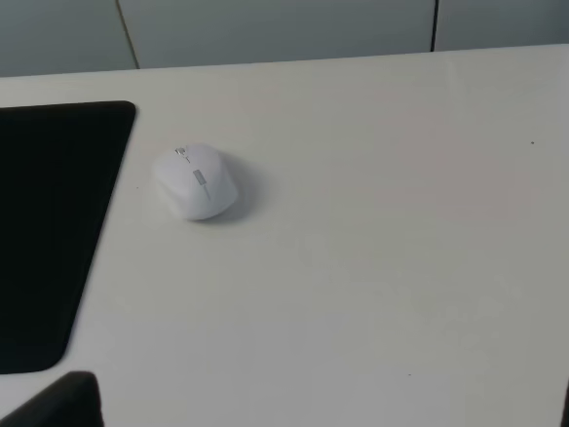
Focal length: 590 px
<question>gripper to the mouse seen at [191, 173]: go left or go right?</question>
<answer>left</answer>
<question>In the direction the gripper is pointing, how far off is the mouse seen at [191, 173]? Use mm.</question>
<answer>379</answer>
